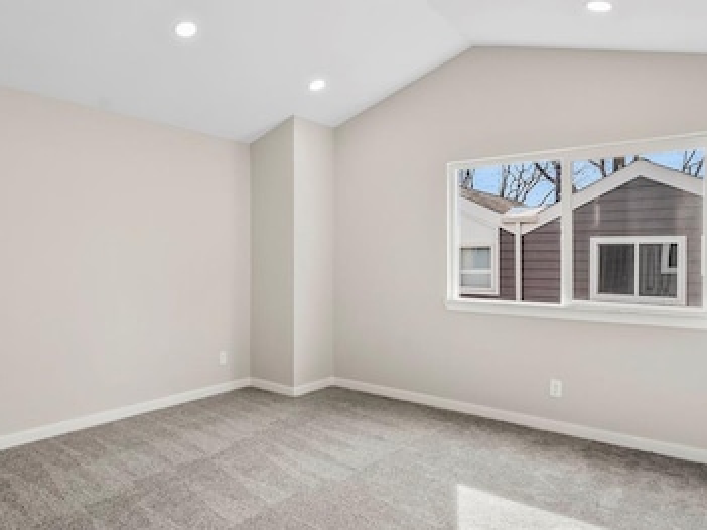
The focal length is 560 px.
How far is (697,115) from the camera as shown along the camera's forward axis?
3618mm

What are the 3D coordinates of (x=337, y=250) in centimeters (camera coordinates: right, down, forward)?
(-18, -13, 530)

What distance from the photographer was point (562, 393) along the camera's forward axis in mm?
4093

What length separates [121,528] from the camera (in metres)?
2.49

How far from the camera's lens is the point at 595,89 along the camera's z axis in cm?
396

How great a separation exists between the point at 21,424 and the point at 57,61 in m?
2.37

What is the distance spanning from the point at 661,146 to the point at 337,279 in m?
2.74

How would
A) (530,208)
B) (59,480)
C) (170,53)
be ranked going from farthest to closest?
(530,208)
(170,53)
(59,480)

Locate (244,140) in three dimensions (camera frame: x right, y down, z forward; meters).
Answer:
(-1.02, -1.15, 5.10)

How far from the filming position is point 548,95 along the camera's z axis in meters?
4.14

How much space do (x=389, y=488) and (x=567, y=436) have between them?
5.24 feet

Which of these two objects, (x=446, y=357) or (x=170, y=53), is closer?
(x=170, y=53)

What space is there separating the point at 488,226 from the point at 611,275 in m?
0.98

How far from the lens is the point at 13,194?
137 inches

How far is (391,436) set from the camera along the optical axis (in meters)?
3.91

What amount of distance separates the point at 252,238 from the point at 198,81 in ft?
5.42

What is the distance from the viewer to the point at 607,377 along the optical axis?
3920mm

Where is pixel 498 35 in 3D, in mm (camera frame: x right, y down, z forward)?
(967, -1568, 3961)

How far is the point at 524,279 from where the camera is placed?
443 centimetres

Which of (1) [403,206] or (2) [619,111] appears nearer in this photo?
(2) [619,111]

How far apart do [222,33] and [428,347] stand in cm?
286

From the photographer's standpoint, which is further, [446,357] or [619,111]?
[446,357]

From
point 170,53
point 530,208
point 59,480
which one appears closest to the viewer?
point 59,480
